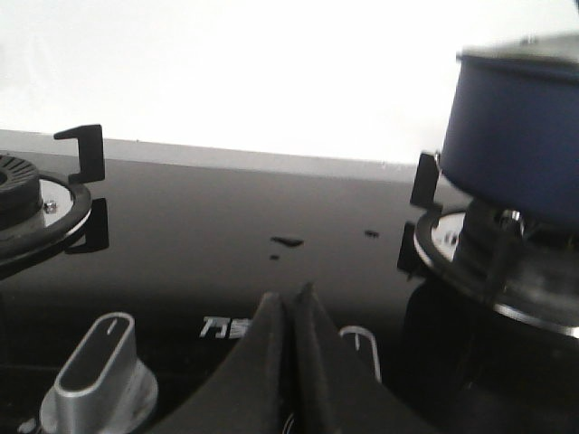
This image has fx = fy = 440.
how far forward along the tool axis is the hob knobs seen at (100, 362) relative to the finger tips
34 mm

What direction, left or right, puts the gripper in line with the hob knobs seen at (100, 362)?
Left

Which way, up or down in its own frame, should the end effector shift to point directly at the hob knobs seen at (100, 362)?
Down

